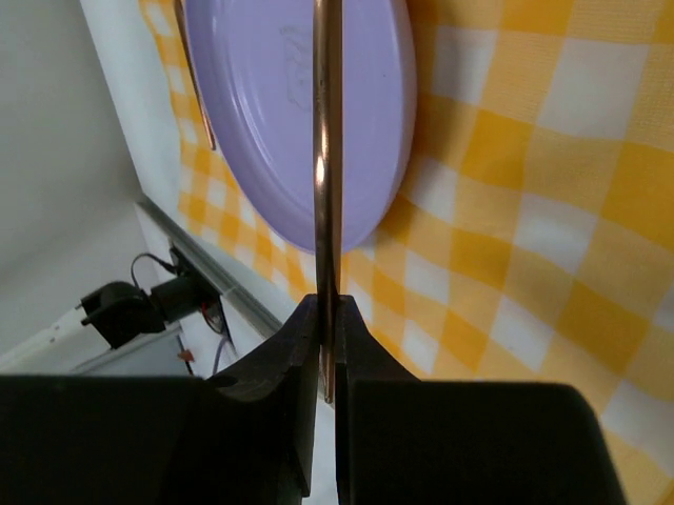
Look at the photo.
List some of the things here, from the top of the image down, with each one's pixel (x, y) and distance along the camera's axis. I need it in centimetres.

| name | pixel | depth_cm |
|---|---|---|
| purple plate | [252, 59] | 26.1 |
| yellow checkered tablecloth | [528, 234] | 15.4 |

